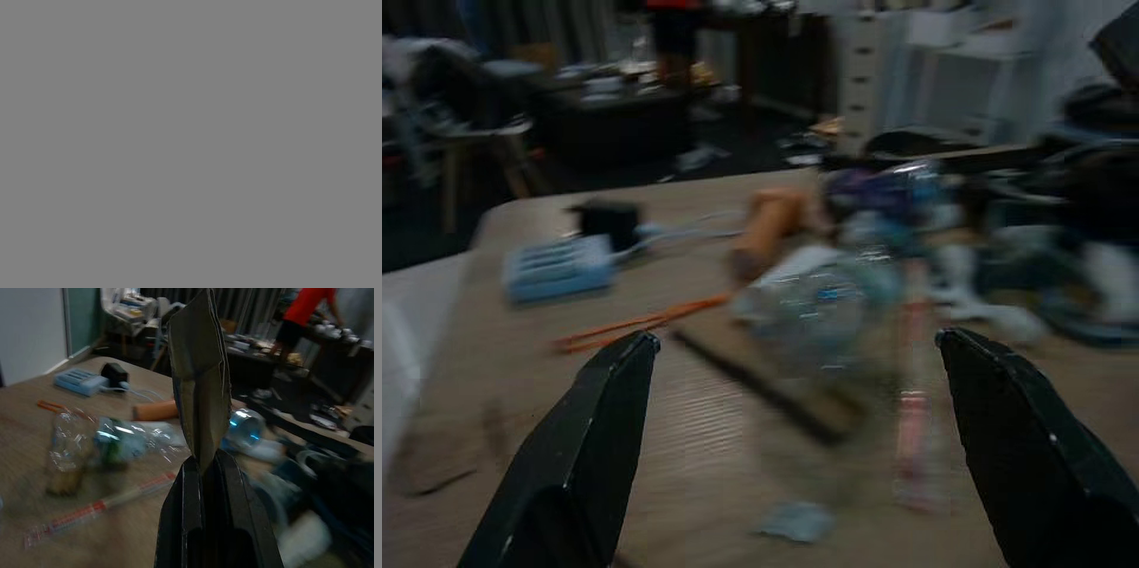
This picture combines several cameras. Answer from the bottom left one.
Of point (30, 467) and point (234, 467), is the latter farther from the camera? no
Of point (275, 547) and the upright dark wrapper at (198, 375), is the latter farther from the camera? yes
Of point (351, 546) and point (226, 468), is the latter farther from the camera? no
